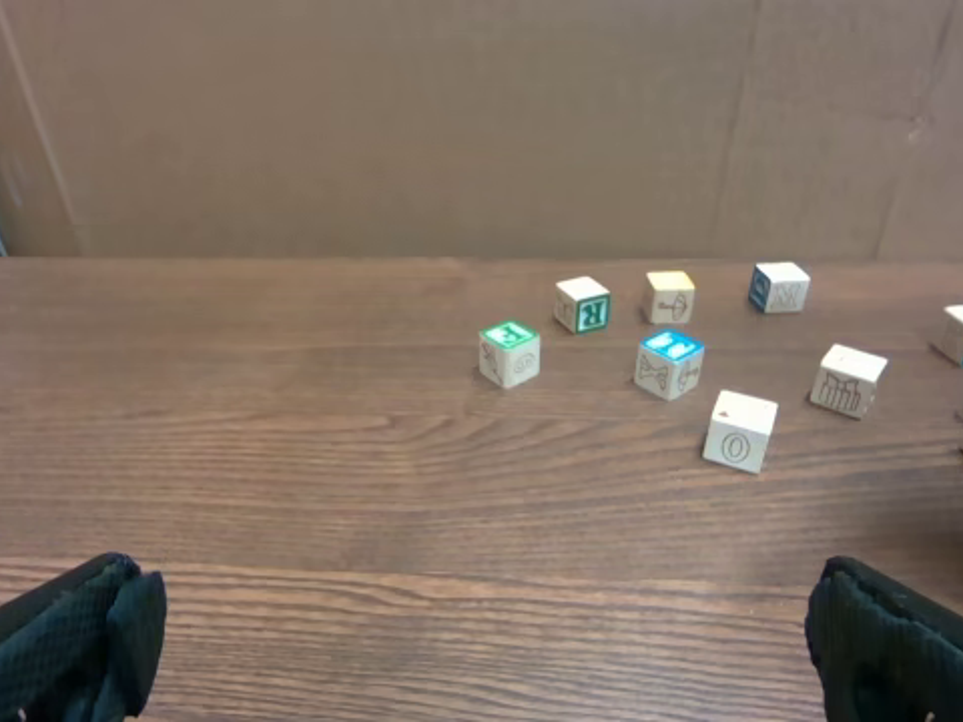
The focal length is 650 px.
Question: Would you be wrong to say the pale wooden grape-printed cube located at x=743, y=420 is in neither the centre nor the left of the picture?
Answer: no

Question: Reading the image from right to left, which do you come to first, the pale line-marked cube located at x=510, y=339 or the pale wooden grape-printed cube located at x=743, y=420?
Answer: the pale wooden grape-printed cube

